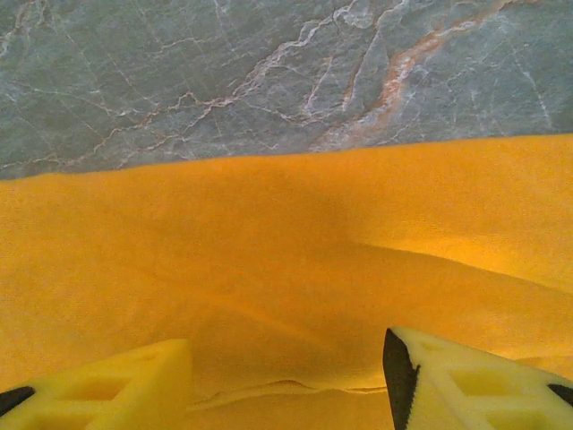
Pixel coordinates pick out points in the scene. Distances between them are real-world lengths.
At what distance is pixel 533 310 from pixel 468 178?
4.8 centimetres

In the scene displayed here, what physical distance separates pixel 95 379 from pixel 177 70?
103 millimetres

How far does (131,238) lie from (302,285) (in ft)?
0.197

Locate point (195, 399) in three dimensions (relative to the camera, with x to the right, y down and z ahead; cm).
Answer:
(-3.0, 6.4, 12.1)

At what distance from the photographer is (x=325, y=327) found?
0.117 meters

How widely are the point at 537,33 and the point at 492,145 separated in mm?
44

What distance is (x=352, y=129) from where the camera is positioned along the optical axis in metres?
0.125

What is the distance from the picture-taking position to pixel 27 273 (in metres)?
0.122

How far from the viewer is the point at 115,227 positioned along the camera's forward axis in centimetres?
11.8

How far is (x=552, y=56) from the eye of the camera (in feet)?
0.399

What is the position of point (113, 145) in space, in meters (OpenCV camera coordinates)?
(-0.062, -0.026, 0.128)

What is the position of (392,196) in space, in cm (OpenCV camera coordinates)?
(3.6, -0.6, 11.5)

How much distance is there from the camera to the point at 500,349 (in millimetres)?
115

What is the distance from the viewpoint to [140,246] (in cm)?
11.9

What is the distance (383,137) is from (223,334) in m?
0.088

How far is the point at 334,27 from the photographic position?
0.124 m

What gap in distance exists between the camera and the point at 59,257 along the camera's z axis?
120 millimetres

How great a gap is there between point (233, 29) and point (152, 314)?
0.104 meters
